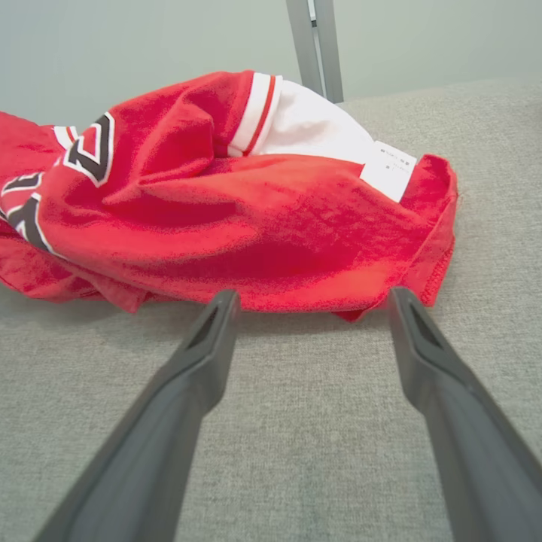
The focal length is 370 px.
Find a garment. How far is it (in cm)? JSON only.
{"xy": [204, 196], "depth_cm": 17.6}
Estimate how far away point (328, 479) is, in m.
0.159
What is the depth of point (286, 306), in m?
0.190
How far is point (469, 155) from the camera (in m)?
0.284
